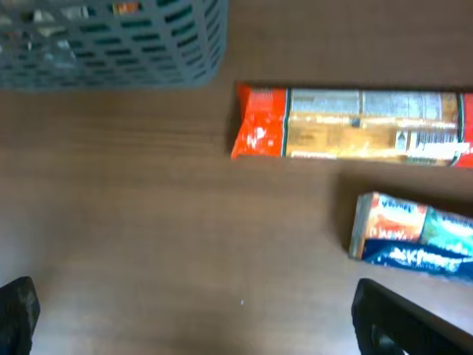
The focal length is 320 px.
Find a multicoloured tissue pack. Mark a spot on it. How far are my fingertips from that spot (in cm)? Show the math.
Where the fingertips would meet: at (195, 294), depth ≈ 9.5 cm
Multicoloured tissue pack: at (419, 238), depth ≈ 31.0 cm
Forward = object depth − fingertip depth = 31.0 − 9.5 = 21.5 cm
Right of the fingertips ≈ 21.8 cm
Down from the fingertips ≈ 2.5 cm
Straight-line distance = √(forward² + right² + down²) = √(21.5² + 21.8² + 2.5²) = 30.7 cm
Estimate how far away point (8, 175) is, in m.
0.47
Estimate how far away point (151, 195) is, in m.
0.43
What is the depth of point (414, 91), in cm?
38.5
